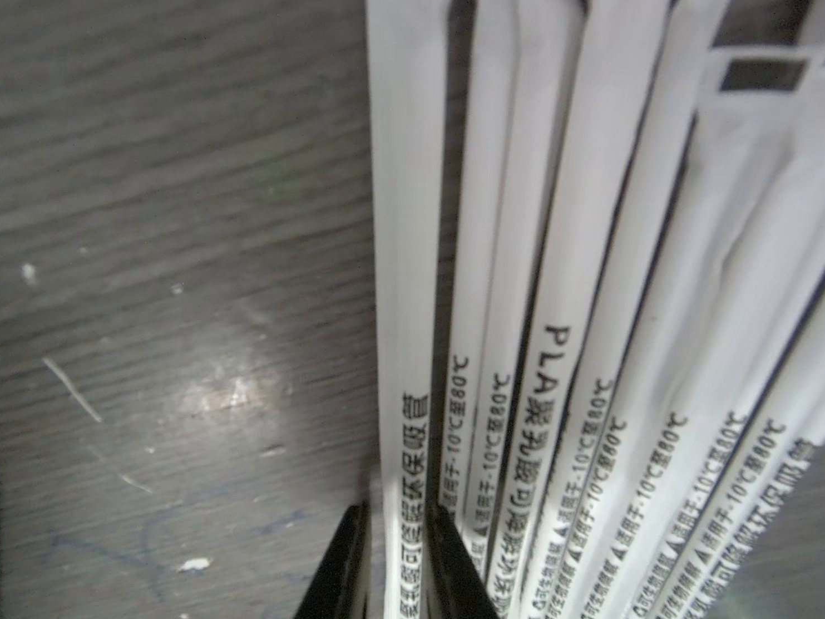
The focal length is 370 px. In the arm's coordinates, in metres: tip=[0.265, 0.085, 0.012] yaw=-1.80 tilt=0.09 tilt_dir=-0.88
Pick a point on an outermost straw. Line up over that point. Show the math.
Outermost straw: at (404, 320)
Going straight down, the gripper lands at: (411, 520)
Gap right in the picture ≈ -0.001 m
Gap up in the picture ≈ 0.052 m
Picture right, in the arm's axes = (cos(yaw), sin(yaw)) = (cos(-1.80), sin(-1.80)) = (-0.227, -0.974)
Picture up, in the arm's axes = (-sin(yaw), cos(yaw)) = (0.974, -0.227)
Move = gap right × picture right + gap up × picture up = -0.001 × (-0.227, -0.974) + 0.052 × (0.974, -0.227) = (0.051, -0.011) m
Goal = tip + move = (0.265, 0.085) + (0.051, -0.011) = (0.316, 0.074) m
Length of the move = √(0.051² + (-0.011)²) = 0.052 m
Lined up before the move (within 0.02 m)? 0.052 ≥ 0.02, so no
